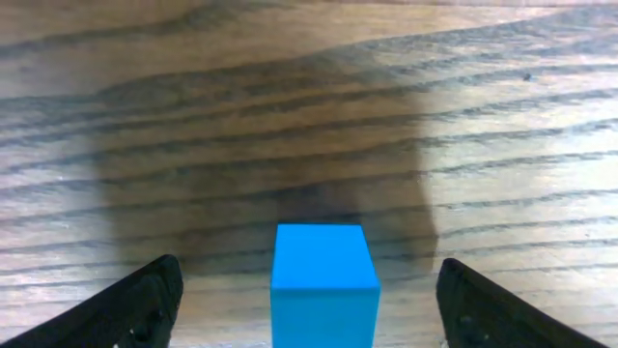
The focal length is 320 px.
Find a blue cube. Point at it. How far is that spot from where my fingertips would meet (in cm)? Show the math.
Where the fingertips would meet: pixel (308, 274), depth ≈ 9.9 cm
Blue cube: pixel (324, 283), depth ≈ 7.3 cm
Forward = object depth - fingertip depth = 7.3 - 9.9 = -2.6 cm
Right of the fingertips ≈ 0.4 cm
Down from the fingertips ≈ -0.6 cm
Total distance = √(forward² + right² + down²) = √((-2.6)² + 0.4² + (-0.6)²) = 2.7 cm
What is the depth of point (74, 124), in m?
0.081
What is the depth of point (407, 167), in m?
0.088
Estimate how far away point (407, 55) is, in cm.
7.6
